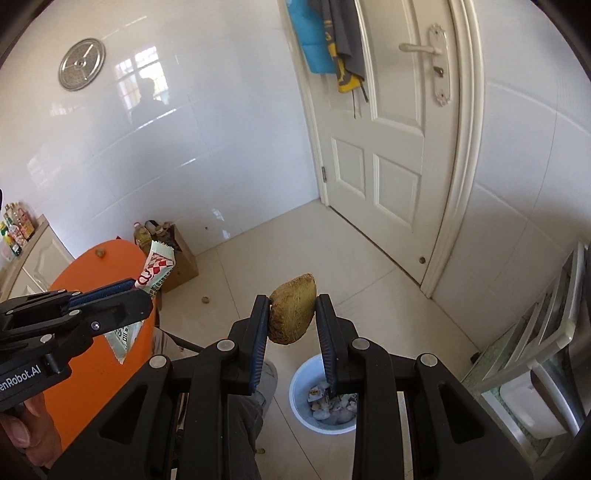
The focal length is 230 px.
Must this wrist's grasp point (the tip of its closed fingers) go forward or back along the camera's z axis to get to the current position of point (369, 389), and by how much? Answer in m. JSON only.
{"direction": "back", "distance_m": 0.075}

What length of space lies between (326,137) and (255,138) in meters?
0.35

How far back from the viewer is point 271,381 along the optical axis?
0.69 m

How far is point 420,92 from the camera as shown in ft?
1.45

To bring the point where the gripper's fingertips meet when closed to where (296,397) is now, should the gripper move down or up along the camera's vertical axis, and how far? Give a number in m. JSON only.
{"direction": "down", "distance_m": 0.368}

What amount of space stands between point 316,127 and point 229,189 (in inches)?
21.75

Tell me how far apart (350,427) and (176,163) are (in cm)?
120.2

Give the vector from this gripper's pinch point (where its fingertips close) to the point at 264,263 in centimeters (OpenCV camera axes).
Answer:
(-12.4, 6.4, 101.7)

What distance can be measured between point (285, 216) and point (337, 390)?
1.33 metres

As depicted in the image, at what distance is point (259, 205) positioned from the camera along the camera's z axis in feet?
4.25

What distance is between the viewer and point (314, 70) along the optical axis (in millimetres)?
690

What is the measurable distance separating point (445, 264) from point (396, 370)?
780 mm

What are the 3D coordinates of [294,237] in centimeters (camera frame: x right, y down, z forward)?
(3.2, -2.8, 123.2)

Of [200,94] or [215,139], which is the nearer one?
[200,94]

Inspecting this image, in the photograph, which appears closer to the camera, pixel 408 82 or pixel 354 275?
pixel 408 82

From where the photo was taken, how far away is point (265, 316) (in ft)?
0.34

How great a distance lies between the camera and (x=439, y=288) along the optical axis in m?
0.73

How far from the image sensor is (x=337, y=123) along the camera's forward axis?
87.9 cm

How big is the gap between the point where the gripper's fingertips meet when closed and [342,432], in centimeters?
48.9

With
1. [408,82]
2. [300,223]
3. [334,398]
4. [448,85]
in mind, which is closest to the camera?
[448,85]

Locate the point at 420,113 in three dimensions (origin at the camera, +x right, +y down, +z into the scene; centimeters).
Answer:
(37.1, -36.4, 48.7)

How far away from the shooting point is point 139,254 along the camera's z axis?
32.6cm

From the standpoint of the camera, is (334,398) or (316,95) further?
(316,95)

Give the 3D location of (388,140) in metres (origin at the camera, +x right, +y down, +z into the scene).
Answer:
(0.339, -0.351, 0.671)

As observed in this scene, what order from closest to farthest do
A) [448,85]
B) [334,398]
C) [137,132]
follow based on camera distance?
[448,85]
[334,398]
[137,132]

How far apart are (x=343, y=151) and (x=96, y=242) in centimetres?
138.3

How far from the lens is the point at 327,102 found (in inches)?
33.69
